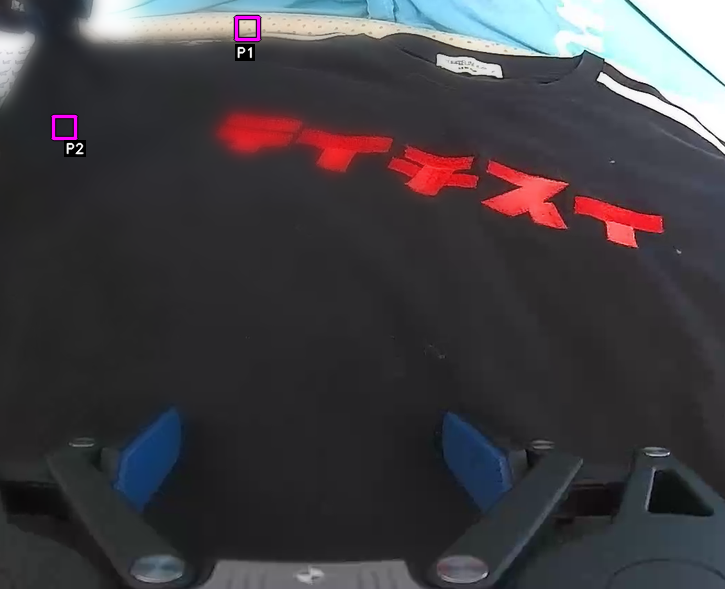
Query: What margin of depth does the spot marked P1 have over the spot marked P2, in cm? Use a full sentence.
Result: The range offset of the spot marked P1 beyond the spot marked P2 is 9.9 centimeters.
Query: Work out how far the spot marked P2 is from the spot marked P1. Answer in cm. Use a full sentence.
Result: In the real scene, the spot marked P2 and the spot marked P1 are separated by 17.3 centimeters, point to point.
